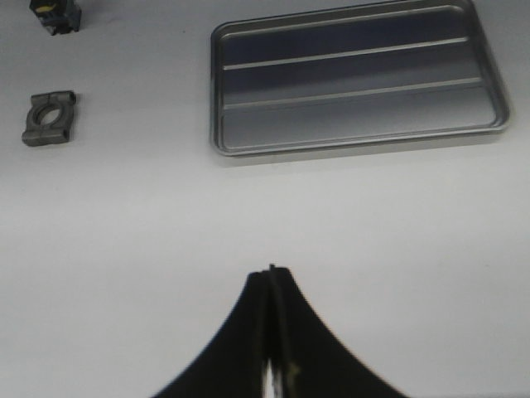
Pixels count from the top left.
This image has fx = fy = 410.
how much to move the arm left or right and up or down so it lines up with the tray at (383, 72)
In metres, please. Roughly is fine. Answer in JSON. Positive means right and down.
Answer: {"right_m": 0.10, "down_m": -0.04}
what is distance of the tray at (383, 72) to the camera
In metres, please. Roughly is fine. Answer in JSON.
Answer: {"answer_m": 0.35}
